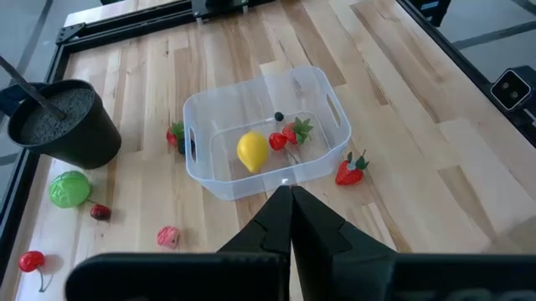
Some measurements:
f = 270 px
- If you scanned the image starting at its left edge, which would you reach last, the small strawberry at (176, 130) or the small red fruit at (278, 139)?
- the small red fruit
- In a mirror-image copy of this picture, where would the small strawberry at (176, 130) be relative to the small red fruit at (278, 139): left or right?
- right
